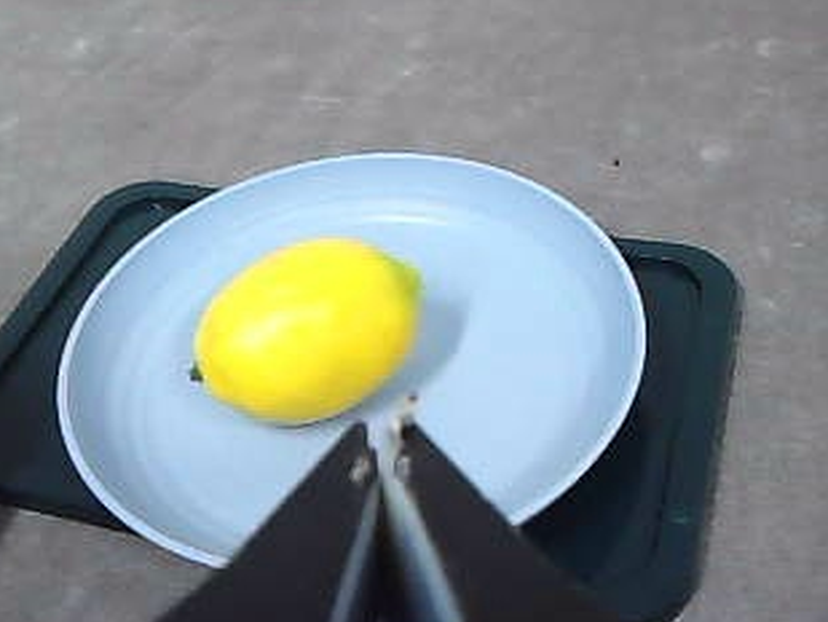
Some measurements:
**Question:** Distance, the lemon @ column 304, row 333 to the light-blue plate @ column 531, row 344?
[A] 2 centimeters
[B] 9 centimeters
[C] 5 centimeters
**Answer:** [B]

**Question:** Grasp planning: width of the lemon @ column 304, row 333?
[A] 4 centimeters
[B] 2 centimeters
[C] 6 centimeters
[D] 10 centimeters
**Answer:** [C]

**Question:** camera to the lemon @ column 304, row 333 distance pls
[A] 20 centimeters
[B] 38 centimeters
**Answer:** [B]

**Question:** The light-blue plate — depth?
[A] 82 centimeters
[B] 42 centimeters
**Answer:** [B]

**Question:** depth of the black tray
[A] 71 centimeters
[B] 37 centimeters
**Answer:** [B]

